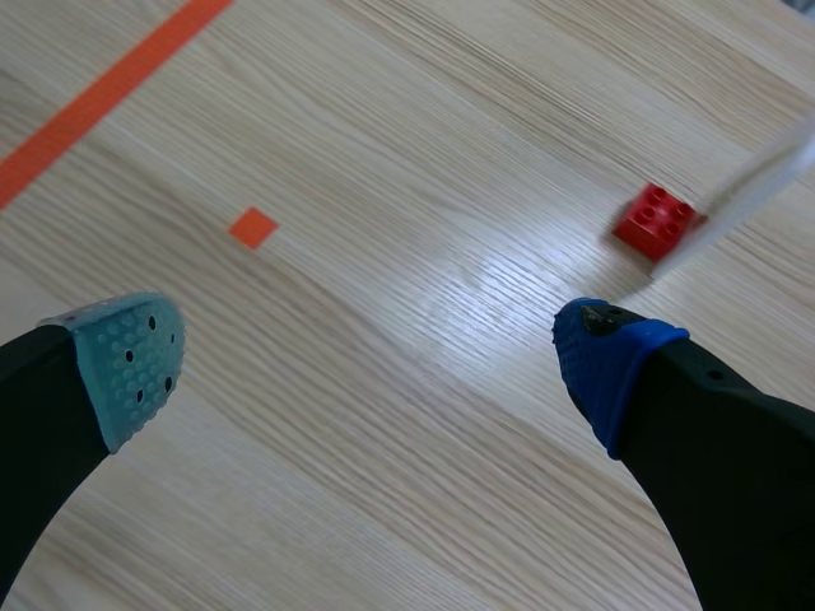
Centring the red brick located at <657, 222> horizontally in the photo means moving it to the left.
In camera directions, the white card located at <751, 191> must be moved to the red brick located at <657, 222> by 1.3 centimetres to the left, 0.4 centimetres down and 6.6 centimetres forward.
